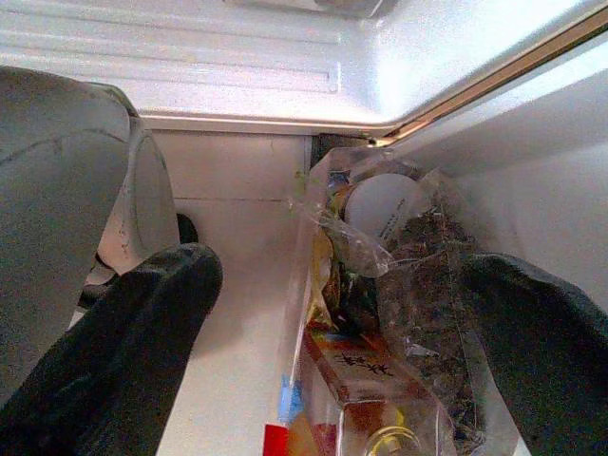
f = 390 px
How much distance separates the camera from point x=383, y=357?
27.2 cm
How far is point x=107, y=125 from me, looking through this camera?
16.2 cm
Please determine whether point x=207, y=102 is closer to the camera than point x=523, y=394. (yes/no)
no
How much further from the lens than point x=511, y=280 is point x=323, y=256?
23.3 cm
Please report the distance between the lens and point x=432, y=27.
34.8 cm
